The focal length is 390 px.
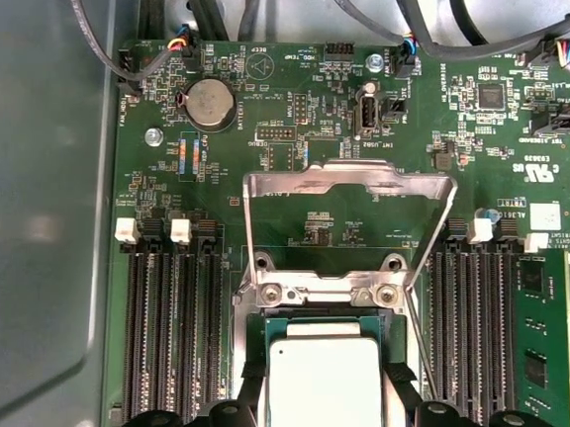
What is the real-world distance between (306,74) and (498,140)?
0.293 ft

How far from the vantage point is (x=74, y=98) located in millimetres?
140

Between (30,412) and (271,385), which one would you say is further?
(271,385)

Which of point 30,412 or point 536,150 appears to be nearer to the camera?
point 30,412

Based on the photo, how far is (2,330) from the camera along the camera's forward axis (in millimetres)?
107

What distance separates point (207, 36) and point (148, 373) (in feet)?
0.49

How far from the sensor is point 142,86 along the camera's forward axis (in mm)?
170

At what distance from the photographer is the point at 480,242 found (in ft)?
0.49

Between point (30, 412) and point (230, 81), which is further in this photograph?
point (230, 81)

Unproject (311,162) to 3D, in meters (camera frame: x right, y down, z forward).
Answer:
(0.011, -0.022, 0.167)

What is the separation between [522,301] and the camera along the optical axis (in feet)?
0.50

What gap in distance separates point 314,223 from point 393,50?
8.4 centimetres

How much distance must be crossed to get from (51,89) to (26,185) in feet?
0.11

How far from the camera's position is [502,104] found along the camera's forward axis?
168 millimetres

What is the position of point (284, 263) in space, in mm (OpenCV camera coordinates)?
(0, 21, 164)

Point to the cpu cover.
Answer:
(345, 177)

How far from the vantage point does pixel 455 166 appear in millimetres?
167

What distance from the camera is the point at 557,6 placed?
0.617 ft
